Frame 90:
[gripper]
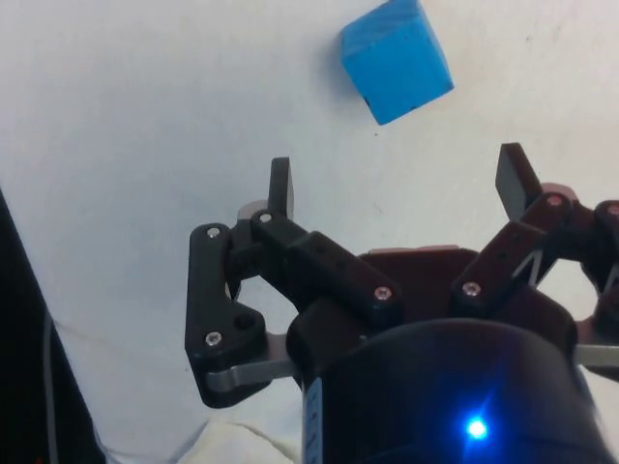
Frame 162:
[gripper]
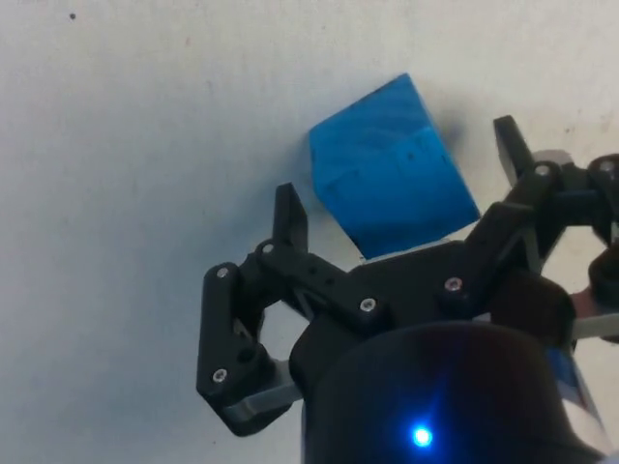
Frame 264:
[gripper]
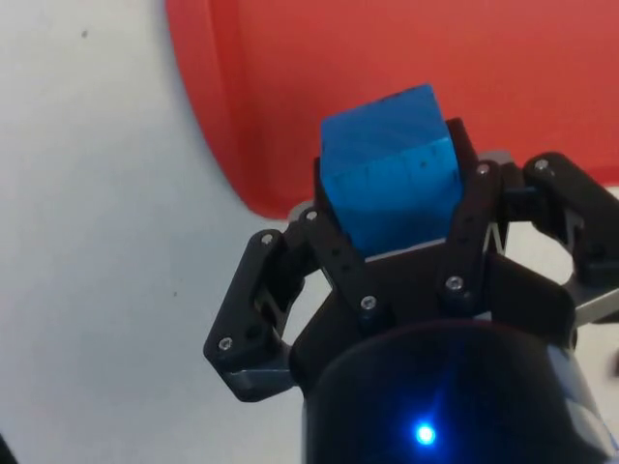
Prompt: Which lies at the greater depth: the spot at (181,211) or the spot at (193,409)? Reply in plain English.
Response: That's the spot at (193,409).

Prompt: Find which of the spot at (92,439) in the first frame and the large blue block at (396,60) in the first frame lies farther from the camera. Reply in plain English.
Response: The spot at (92,439) in the first frame is farther.

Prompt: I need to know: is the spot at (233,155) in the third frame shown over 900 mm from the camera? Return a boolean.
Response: false

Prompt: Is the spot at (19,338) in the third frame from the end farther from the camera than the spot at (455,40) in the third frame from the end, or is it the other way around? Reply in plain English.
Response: It's the spot at (19,338) in the third frame from the end.

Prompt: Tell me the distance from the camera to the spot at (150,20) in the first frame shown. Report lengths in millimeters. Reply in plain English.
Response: The camera is 379 mm from the spot at (150,20) in the first frame shown.

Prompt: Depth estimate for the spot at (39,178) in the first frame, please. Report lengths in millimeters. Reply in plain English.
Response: About 464 mm.

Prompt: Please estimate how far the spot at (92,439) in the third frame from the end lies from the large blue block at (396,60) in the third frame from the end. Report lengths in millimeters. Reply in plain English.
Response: Roughly 607 mm.

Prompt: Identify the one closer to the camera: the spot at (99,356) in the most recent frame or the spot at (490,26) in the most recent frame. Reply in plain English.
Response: The spot at (490,26) in the most recent frame, it seems.

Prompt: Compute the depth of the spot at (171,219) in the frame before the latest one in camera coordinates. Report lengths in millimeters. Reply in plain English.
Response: About 286 mm from the camera.

